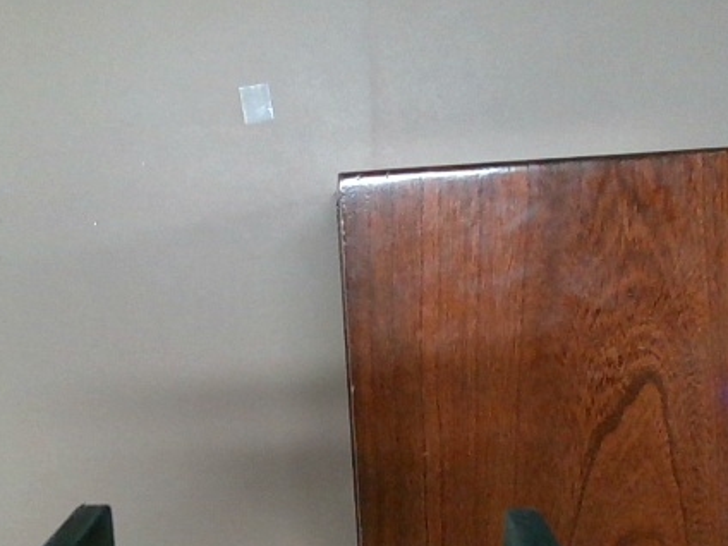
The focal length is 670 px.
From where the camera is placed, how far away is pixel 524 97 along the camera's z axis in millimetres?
557

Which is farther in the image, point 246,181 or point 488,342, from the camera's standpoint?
point 246,181

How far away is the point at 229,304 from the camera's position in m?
0.553

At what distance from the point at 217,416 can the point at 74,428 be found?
0.126 m

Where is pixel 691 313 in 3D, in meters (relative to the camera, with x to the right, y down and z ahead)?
(0.171, 0.022, 0.362)

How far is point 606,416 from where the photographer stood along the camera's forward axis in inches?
14.32

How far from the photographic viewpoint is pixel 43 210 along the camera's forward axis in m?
0.538

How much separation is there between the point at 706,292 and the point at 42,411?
50.6 centimetres

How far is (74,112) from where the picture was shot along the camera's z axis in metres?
0.534

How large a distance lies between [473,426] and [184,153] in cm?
32.9

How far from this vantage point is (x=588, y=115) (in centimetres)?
56.1

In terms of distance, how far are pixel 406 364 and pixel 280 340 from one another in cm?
22.4

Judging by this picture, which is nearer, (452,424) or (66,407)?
(452,424)

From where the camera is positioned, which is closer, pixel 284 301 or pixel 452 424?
pixel 452 424

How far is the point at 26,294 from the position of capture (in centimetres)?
54.1

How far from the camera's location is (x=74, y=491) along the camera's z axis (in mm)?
555

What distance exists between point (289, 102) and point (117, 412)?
0.984ft

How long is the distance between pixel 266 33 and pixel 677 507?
440mm

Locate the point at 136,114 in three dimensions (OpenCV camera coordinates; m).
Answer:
(-0.186, -0.130, 0.538)

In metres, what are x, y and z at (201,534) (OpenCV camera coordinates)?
(-0.143, 0.232, 0.565)

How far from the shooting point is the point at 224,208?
1.795ft
